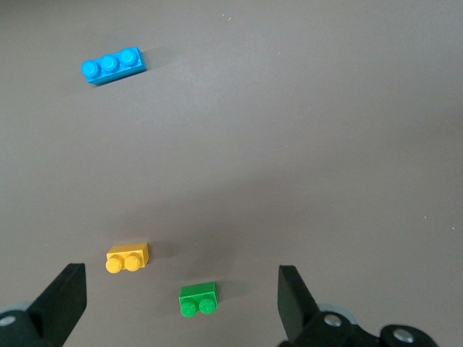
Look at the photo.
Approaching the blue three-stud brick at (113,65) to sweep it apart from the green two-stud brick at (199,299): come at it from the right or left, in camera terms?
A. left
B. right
B. right
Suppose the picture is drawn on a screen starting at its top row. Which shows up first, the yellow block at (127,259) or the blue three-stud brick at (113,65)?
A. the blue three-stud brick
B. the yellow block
A. the blue three-stud brick
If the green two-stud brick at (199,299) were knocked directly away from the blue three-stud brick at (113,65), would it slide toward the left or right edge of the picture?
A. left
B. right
B. right
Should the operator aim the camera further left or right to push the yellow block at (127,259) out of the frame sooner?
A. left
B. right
B. right
